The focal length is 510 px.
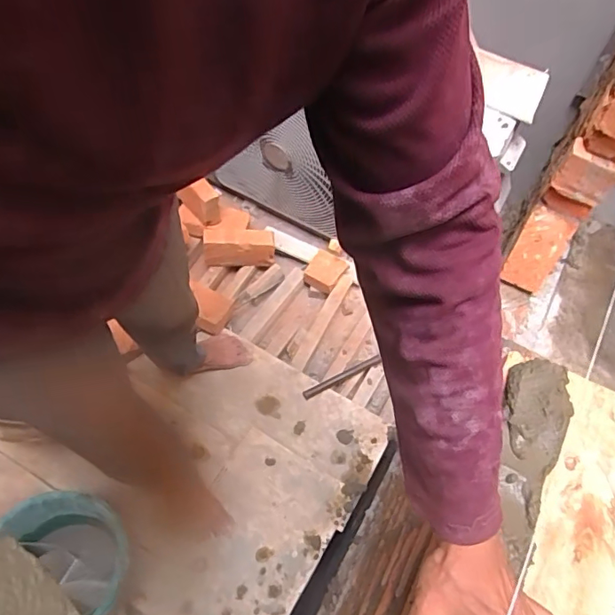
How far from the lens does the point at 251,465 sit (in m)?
1.169

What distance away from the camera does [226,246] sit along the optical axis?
1.379 m

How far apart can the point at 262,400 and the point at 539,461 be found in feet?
2.629

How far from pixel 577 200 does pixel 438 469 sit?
0.861 m

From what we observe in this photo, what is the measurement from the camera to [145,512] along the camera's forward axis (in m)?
1.150

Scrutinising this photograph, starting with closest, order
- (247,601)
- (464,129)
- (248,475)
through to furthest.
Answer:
(464,129) < (247,601) < (248,475)

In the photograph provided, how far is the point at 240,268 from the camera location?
146.2 cm

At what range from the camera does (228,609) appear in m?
1.013

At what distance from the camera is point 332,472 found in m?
1.150

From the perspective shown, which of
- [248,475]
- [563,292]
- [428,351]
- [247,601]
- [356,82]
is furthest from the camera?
[563,292]

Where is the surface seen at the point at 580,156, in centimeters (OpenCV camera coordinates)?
(51.3, -27.7, 96.5)

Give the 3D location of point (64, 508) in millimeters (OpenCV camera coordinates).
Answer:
(-484, 404, 989)

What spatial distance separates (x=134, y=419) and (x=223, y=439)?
21.4 centimetres

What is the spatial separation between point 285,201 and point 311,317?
336 millimetres

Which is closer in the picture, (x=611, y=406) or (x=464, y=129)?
(x=464, y=129)

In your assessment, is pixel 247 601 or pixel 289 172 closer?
pixel 247 601

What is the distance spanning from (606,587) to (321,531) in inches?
23.78

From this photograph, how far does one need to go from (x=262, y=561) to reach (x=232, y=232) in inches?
33.02

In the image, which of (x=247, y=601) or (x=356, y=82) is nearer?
(x=356, y=82)

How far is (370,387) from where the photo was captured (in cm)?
129.0

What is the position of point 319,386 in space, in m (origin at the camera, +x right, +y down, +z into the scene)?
(0.031, 0.206, 1.280)

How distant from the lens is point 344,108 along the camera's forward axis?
266mm

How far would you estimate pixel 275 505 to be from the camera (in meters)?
1.115
